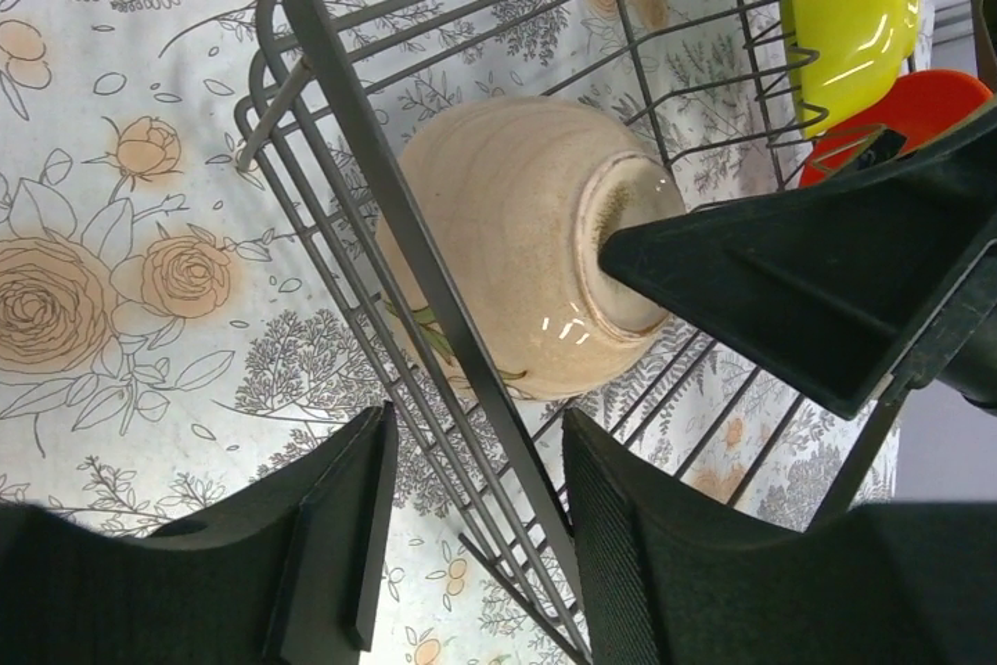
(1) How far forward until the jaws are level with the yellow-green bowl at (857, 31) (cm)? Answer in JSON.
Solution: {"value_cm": 20.4}
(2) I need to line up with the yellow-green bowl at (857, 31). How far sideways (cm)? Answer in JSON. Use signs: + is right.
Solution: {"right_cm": 17.6}
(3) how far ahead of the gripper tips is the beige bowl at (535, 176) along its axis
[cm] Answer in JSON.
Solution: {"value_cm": 6.1}
